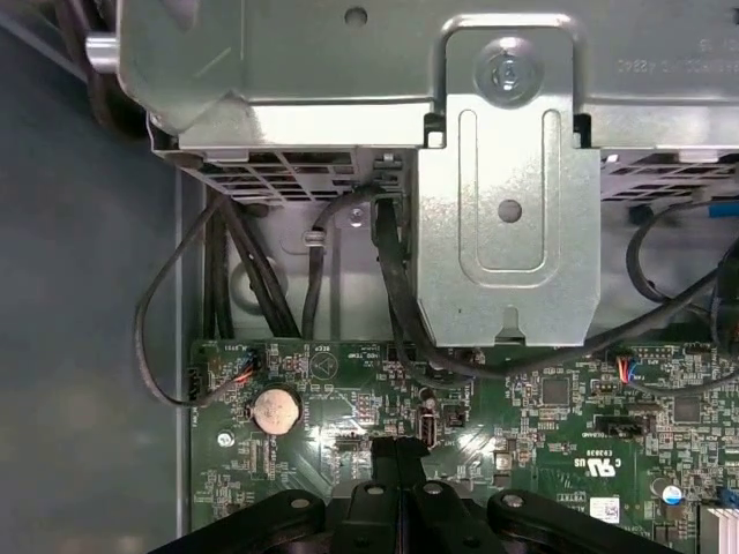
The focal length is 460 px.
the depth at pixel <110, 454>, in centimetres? ~14.9cm
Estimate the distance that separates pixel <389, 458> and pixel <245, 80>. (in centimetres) ~11.6cm
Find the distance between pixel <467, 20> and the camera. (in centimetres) ~12.1cm
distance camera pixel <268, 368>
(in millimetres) ~204mm
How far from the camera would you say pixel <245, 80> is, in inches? ~4.9in
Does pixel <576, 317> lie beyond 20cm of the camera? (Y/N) N
